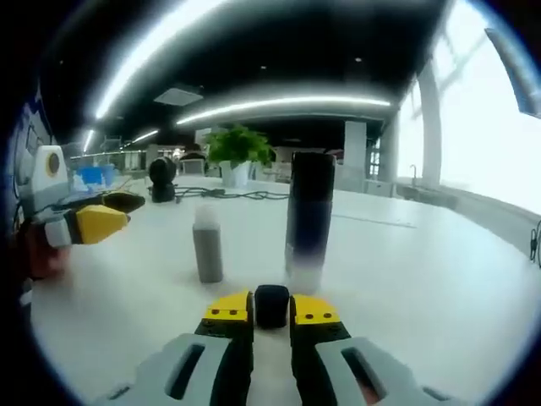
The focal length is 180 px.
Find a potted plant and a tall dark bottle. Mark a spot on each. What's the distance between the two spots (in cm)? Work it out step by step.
Potted plant: pixel (237, 152), depth: about 78.6 cm
Tall dark bottle: pixel (309, 222), depth: about 13.8 cm
Gap in the image plane: about 34.2 cm
Depth gap = 78.6 - 13.8 = 64.8 cm
Total distance = sqrt(gap in the image plane^2 + depth gap^2) = sqrt(34.2^2 + 64.8^2) = 73.3 cm
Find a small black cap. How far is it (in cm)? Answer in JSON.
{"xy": [271, 305], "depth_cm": 10.0}
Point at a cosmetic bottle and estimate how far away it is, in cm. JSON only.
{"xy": [207, 245], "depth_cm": 15.2}
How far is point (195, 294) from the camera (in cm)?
14.0
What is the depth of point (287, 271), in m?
0.159
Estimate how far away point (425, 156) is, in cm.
178.6
